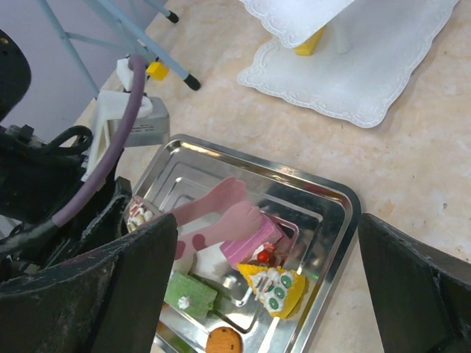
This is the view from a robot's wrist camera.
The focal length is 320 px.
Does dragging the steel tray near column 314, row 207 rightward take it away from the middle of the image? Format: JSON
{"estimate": "yes"}
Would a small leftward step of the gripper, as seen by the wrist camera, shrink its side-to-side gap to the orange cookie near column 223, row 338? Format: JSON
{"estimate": "yes"}
